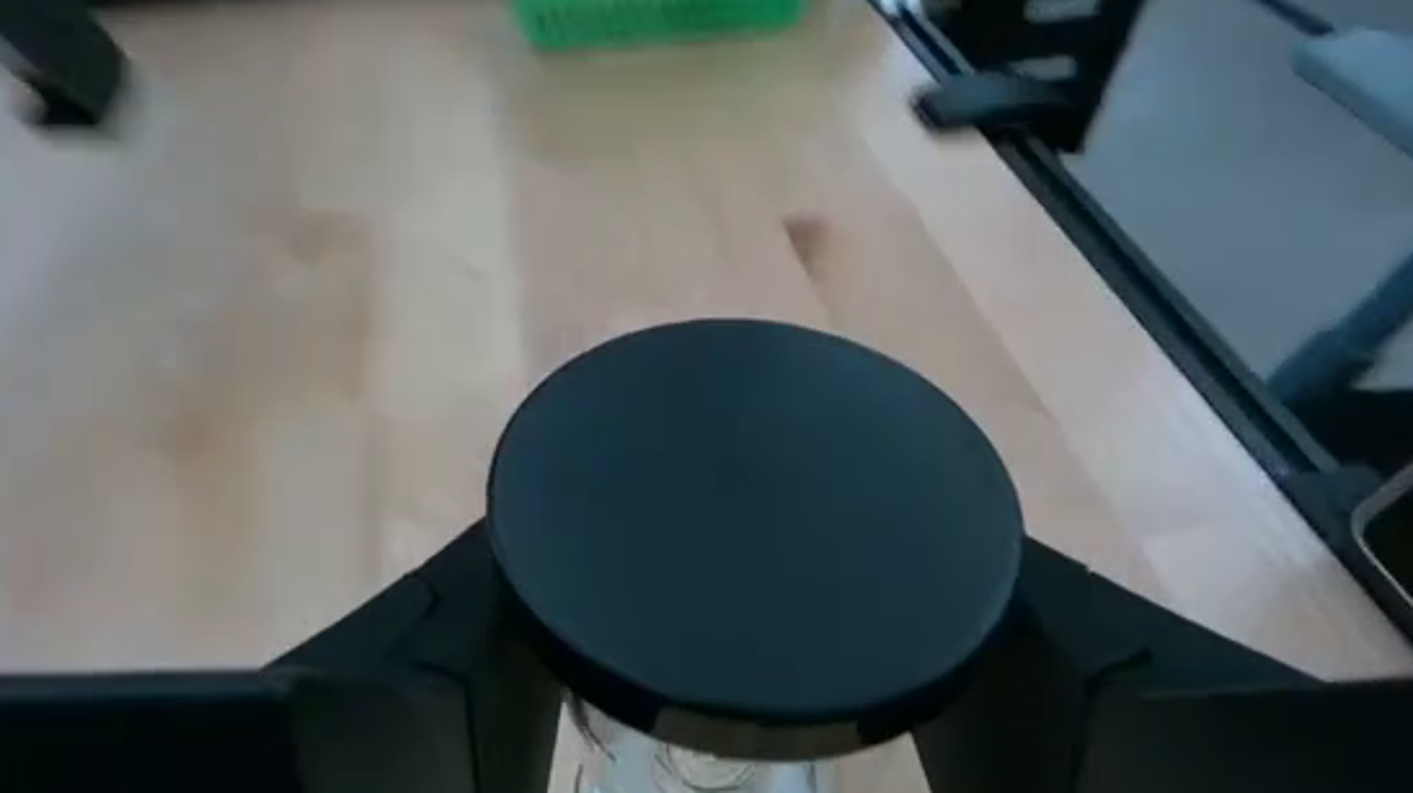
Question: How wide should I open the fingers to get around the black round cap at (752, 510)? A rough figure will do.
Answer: 5 cm

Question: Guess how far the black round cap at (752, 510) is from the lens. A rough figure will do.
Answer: 7 cm

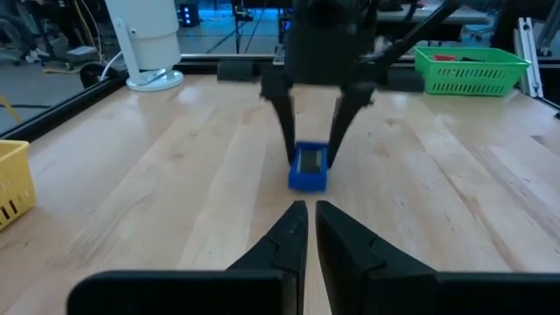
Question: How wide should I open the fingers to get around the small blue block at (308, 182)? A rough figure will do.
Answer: 3 cm

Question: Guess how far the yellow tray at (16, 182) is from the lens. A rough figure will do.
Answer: 23 cm

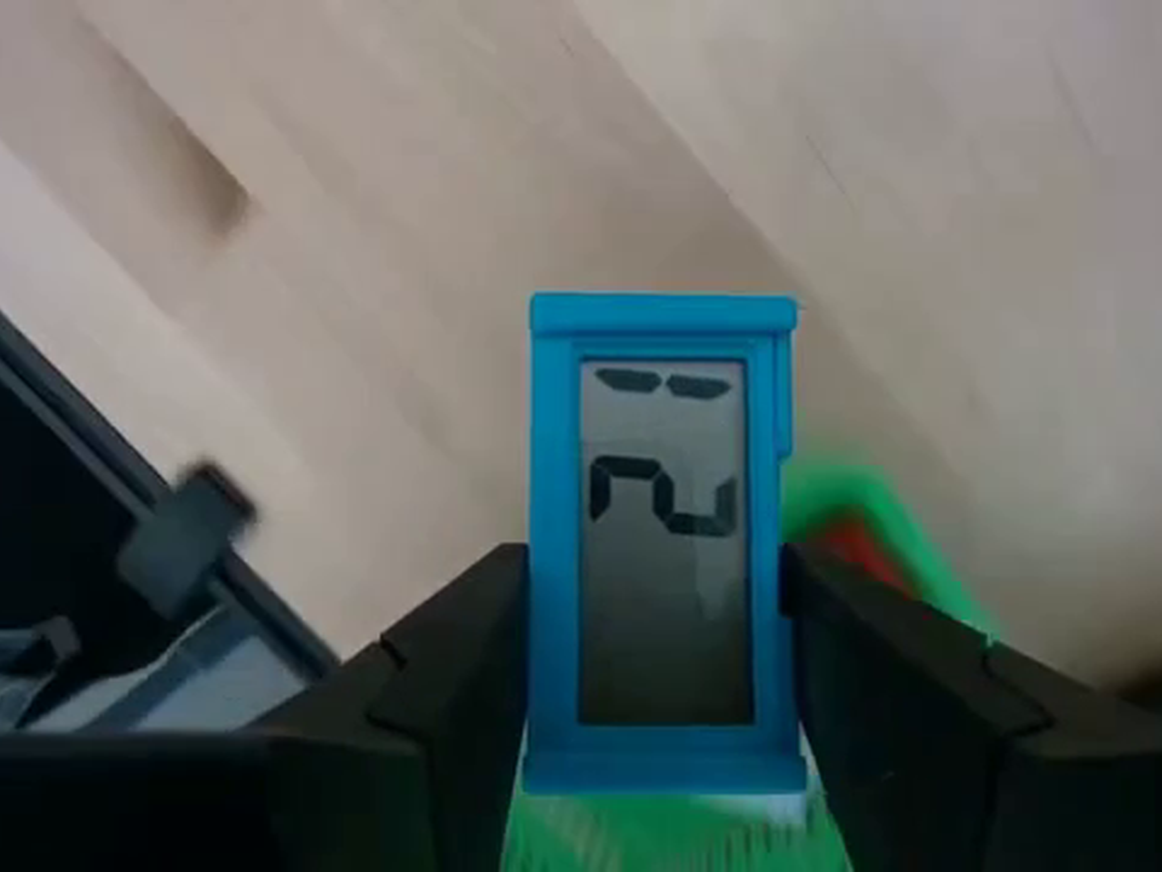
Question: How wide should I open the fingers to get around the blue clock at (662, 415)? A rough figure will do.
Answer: 3 cm

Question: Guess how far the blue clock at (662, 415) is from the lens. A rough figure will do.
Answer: 10 cm

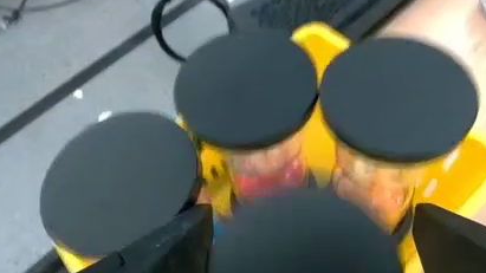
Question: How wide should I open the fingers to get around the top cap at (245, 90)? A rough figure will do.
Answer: 4 cm

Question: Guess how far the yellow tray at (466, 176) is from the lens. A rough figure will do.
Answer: 16 cm

